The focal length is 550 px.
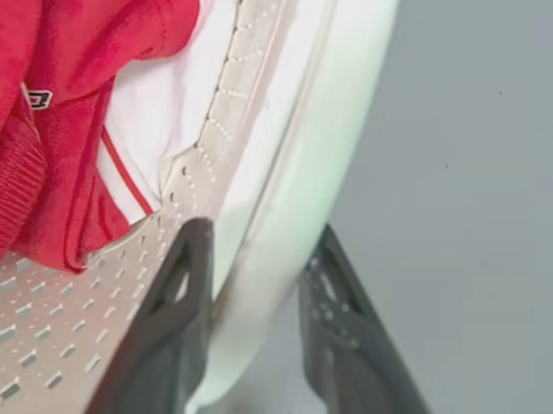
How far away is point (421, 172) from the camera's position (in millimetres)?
376

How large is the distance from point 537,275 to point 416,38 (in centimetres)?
18.0

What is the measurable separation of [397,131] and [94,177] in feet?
0.724

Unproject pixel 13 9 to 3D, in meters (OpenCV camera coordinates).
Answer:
(-0.095, -0.071, 0.192)

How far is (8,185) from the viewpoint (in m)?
0.198

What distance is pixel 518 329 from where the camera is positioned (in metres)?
0.385

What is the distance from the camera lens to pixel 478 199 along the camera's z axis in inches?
14.92

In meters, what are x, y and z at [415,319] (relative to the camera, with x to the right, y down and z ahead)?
(0.093, 0.077, 0.383)

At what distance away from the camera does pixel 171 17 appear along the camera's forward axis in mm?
219

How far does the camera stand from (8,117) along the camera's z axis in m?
0.196

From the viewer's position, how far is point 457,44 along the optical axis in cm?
37.3

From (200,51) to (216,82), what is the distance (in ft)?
0.046

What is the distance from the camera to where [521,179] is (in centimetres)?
38.0

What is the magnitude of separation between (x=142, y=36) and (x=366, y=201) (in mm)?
206

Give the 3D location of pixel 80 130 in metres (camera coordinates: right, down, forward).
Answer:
(-0.080, -0.031, 0.219)

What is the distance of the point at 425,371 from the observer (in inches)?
15.29

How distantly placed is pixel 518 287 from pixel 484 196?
0.217ft
